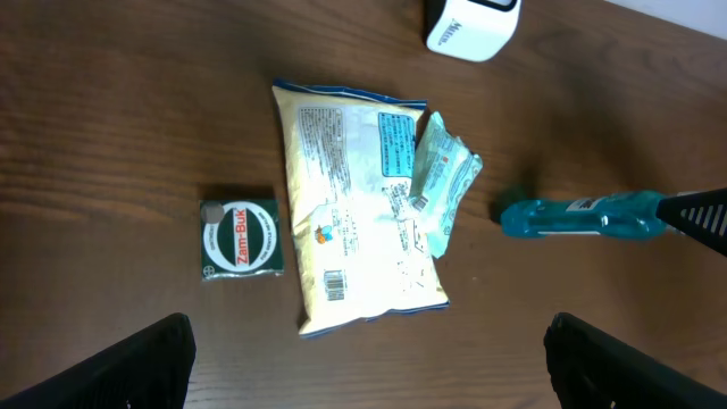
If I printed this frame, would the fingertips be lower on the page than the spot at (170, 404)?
no
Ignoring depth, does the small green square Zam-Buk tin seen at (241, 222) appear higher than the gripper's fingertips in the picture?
yes
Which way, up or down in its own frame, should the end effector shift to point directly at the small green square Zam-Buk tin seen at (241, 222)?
down
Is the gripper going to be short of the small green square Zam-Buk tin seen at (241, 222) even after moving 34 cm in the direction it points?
no
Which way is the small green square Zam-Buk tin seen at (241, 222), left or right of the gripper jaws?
left
